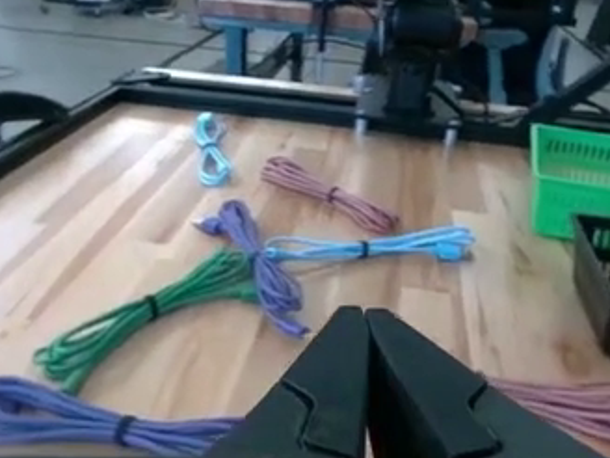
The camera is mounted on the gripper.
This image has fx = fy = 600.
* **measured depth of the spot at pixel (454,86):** 88 centimetres
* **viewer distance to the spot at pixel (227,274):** 43 centimetres
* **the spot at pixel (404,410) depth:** 8 centimetres
